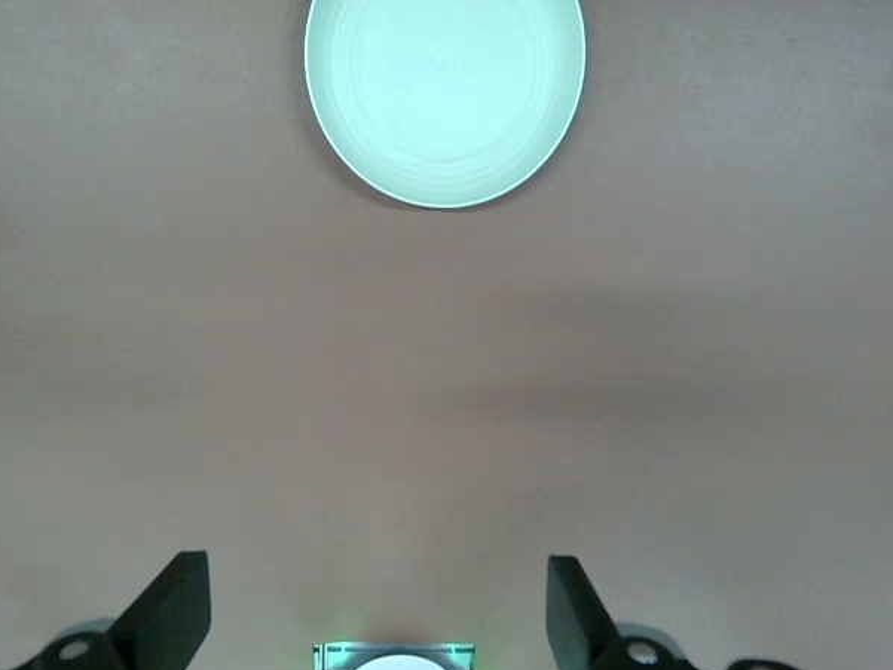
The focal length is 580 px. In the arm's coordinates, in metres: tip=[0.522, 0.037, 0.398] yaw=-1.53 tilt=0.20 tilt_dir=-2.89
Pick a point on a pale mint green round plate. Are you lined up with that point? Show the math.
Pale mint green round plate: at (445, 100)
Spot straight below the gripper: (386, 291)
Offset right in the image ≈ 0.055 m
Offset up in the image ≈ 0.165 m
Image right, in the arm's axes = (cos(yaw), sin(yaw)) = (cos(-1.53), sin(-1.53)) = (0.041, -0.999)
Image up, in the arm's axes = (-sin(yaw), cos(yaw)) = (0.999, 0.041)
Move = offset right * image right + offset up * image up = 0.055 * (0.041, -0.999) + 0.165 * (0.999, 0.041) = (0.167, -0.048) m
Target = tip + move = (0.522, 0.037) + (0.167, -0.048) = (0.689, -0.011) m
Length of the move = sqrt(0.167^2 + (-0.048)^2) = 0.174 m
Lined up (within 0.02 m)? 0.174 >= 0.02, so no
